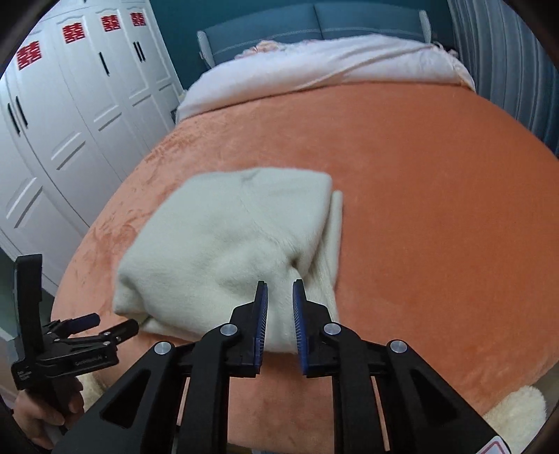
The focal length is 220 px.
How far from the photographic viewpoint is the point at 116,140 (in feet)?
3.459

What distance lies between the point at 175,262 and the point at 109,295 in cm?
23.8

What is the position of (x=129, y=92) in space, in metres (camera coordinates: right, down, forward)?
(-1.146, -1.085, 1.061)

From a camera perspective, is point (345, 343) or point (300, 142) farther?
point (300, 142)

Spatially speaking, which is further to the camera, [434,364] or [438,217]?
[438,217]

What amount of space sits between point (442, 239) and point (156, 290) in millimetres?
324

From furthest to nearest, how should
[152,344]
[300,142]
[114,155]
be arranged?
[114,155]
[300,142]
[152,344]

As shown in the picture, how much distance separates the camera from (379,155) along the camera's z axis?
35.7 cm

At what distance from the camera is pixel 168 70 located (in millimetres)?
1432

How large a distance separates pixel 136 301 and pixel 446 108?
3.194 ft

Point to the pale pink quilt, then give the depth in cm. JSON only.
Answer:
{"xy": [332, 63], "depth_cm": 73.1}

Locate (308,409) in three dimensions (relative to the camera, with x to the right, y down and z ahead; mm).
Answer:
(24, 154, 145)

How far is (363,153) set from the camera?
0.371 meters

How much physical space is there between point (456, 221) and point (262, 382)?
0.309 metres

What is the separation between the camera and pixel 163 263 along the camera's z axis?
0.574 feet

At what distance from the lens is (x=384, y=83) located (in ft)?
2.445

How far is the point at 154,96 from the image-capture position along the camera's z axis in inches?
52.75

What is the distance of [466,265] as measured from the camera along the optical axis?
0.610 ft
